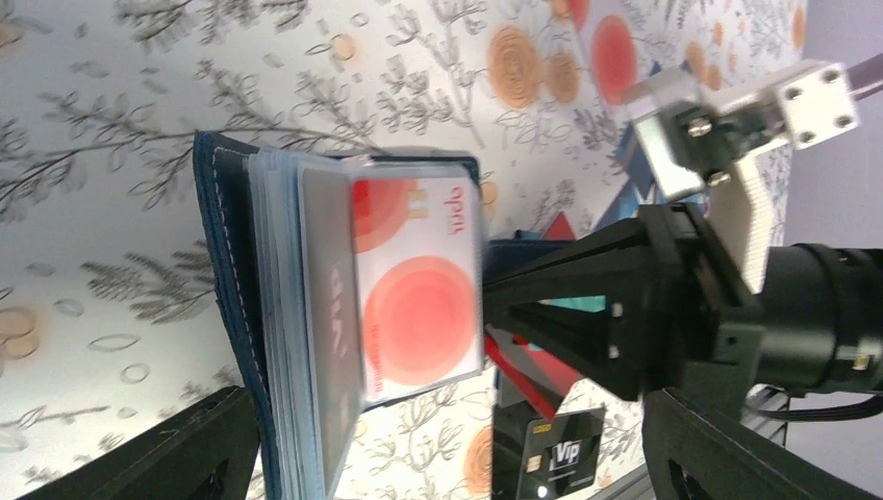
If a cloth is pulled across the picture starting from the left edge, which gets covered first: the red disc at (x=421, y=283) or the black VIP card at (x=563, y=458)? Answer: The red disc
Which of the red disc at (x=421, y=283) or the black VIP card at (x=563, y=458) would a right-to-left scan of the image pass over second? Answer: The red disc
